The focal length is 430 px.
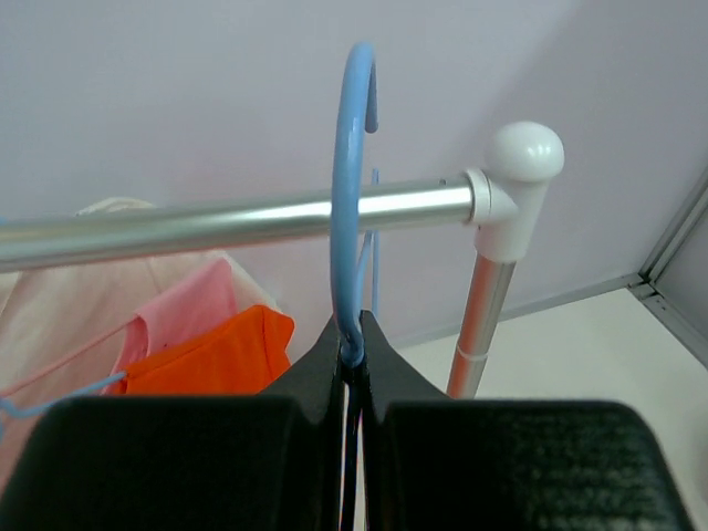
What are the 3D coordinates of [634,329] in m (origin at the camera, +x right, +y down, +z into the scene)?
(0.489, 0.106, 0.757)

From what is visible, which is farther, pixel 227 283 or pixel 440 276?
pixel 440 276

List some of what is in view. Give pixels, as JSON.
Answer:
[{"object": "thin blue hanger hook", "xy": [352, 166]}]

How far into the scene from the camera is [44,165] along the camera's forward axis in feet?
1.247

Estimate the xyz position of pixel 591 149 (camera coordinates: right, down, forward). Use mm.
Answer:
(316, -161, 579)

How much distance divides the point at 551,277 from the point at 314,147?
20.51 inches

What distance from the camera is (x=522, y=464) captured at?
3.1 centimetres

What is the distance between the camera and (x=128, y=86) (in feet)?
1.185

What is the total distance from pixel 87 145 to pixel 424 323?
1.775 feet

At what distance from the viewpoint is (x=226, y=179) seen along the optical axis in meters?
0.443

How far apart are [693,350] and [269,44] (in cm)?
82.0

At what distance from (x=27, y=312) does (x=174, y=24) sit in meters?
0.250

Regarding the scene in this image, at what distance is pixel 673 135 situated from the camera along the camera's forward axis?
61.5 centimetres

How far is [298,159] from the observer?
17.88 inches

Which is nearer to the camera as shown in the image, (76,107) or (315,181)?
(76,107)

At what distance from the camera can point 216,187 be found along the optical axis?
44.5cm

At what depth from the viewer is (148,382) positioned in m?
0.285

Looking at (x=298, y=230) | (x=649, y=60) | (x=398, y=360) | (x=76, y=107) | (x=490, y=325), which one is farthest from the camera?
(x=649, y=60)
